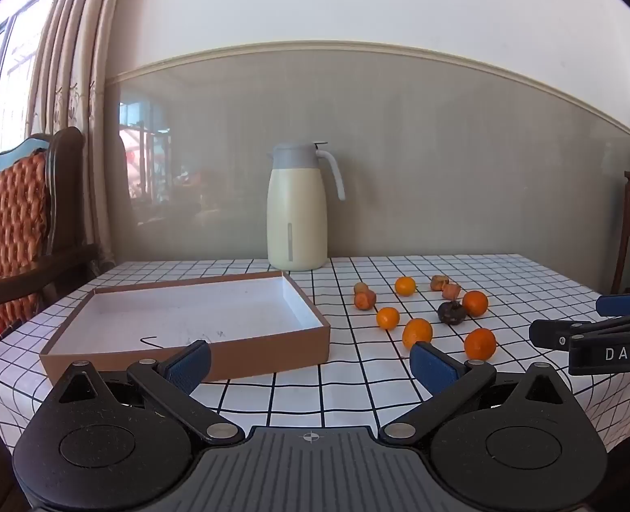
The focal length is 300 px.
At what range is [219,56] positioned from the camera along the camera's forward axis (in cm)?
64.5

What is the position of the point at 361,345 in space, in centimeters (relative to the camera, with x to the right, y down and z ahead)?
(5.6, 10.8, 35.5)

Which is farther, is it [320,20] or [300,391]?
[320,20]

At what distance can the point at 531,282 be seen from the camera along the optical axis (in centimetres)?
53.7

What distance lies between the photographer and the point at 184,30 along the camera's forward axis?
2.062 ft

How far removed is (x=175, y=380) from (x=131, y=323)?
0.373 metres

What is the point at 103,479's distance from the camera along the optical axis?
3.4 cm

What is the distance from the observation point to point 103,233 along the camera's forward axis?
0.702 meters

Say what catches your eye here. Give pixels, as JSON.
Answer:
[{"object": "empty box", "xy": [179, 344]}]

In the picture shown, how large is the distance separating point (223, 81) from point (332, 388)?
29.18 inches

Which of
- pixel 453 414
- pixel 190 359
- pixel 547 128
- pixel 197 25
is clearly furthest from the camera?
pixel 547 128

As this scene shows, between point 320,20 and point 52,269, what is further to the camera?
point 320,20

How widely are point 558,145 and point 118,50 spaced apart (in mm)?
1424

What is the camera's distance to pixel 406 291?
49.1 cm

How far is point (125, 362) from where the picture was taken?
0.237 meters

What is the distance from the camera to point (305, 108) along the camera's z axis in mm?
689

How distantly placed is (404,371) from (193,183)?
668 mm

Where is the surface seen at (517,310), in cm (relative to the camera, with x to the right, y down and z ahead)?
(33.6, 8.7, 41.7)
